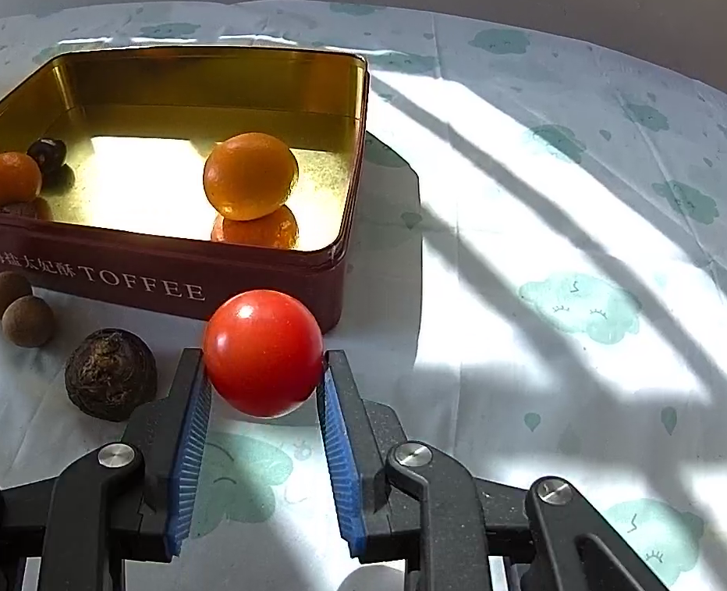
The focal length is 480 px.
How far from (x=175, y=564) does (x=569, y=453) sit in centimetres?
15.7

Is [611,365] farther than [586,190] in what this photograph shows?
No

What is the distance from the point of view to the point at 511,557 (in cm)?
7.4

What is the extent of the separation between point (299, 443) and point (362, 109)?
16.4 centimetres

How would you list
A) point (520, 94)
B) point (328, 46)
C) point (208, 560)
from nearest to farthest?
point (208, 560), point (520, 94), point (328, 46)

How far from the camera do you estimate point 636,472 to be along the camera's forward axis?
0.177 meters

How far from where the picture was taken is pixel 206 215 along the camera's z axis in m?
0.245

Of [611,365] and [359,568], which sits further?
[611,365]

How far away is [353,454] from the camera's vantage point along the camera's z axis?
8.4cm

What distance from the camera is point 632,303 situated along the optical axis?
233mm

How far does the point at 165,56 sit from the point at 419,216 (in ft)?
0.668

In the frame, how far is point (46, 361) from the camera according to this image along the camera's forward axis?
180 millimetres

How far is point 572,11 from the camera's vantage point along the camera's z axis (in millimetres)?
526

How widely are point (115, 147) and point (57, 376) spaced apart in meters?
0.172

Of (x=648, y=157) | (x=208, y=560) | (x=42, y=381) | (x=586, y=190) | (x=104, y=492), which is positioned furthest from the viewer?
(x=648, y=157)

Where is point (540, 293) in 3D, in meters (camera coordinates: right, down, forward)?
(0.090, 0.001, 0.233)

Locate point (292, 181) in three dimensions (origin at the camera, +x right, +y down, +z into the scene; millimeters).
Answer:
(-29, -47, 192)

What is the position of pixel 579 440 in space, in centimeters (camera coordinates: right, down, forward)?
(9.5, 6.3, 18.5)

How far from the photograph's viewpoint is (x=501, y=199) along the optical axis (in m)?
0.274

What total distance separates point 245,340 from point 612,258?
22.8 cm

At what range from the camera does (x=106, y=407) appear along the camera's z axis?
15.8 centimetres

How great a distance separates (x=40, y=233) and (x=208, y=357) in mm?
125
